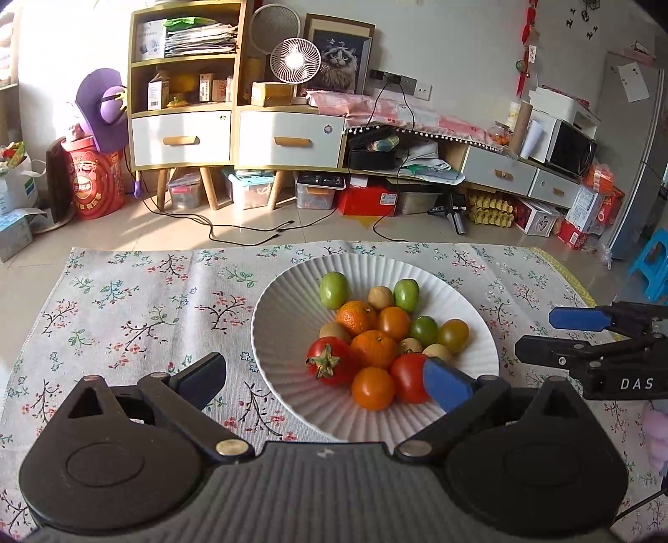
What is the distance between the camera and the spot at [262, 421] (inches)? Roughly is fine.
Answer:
I'd say 8 in.
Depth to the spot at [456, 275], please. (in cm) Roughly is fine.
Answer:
About 39 cm.
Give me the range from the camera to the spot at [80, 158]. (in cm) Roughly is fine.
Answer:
Approximately 82 cm.
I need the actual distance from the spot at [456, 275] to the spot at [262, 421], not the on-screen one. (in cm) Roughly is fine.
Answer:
About 31 cm, straight-line.
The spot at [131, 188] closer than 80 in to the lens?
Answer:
Yep
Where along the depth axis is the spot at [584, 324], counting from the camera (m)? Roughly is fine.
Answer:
I'd estimate 0.17 m.
